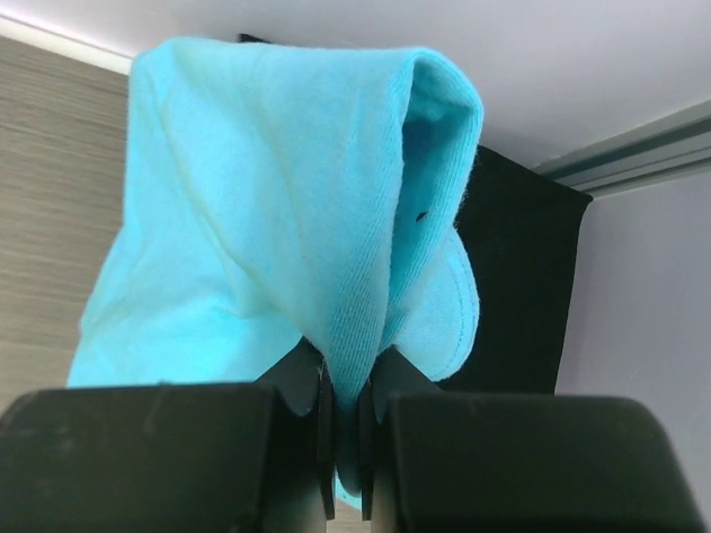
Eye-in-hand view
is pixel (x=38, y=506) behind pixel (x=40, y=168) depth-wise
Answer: nope
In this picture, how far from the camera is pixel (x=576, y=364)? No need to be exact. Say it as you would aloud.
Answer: thirty-two centimetres
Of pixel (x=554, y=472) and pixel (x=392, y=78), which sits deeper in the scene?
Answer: pixel (x=392, y=78)
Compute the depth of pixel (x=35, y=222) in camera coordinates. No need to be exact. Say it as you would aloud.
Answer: thirty centimetres
